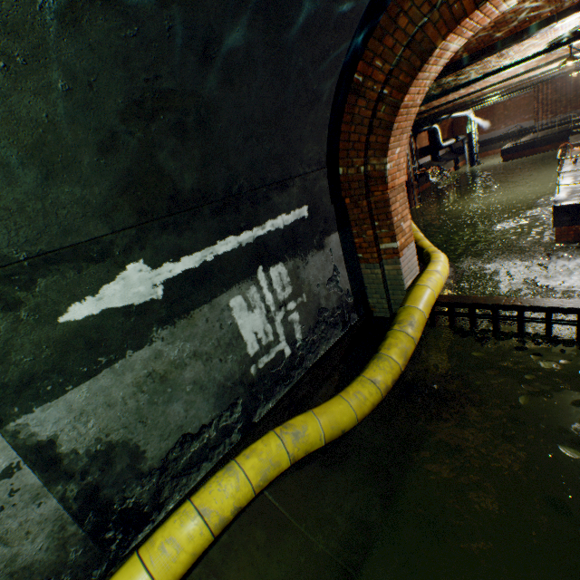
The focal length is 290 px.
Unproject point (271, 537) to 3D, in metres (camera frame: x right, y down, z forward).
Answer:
(-0.18, 2.34, 2.74)

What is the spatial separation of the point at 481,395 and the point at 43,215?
4850 mm

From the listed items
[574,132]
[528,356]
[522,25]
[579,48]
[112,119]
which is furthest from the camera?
[574,132]

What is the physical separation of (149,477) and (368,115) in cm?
475

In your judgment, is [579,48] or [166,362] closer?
[166,362]

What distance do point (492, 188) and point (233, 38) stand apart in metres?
44.3

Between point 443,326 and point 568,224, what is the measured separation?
7.51 metres

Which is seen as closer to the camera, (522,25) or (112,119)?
(112,119)

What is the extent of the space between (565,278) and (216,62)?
1214cm

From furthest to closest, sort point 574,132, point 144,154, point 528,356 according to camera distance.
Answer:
point 574,132
point 528,356
point 144,154

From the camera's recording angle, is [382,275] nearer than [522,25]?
Yes

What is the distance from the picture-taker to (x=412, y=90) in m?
3.62

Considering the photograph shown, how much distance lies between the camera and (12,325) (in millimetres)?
1912

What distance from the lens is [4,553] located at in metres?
1.94

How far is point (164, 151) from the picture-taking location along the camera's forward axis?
7.70ft

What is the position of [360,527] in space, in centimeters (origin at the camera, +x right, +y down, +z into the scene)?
(65, 219, 268)

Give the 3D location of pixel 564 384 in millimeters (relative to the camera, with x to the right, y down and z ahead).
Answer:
(3336, 1153, 3529)

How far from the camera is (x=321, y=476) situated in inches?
125

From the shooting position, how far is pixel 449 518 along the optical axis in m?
2.65

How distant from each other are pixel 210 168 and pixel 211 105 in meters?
0.50

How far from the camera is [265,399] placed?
360 cm

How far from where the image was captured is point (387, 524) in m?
2.75

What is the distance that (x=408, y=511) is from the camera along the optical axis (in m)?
2.80
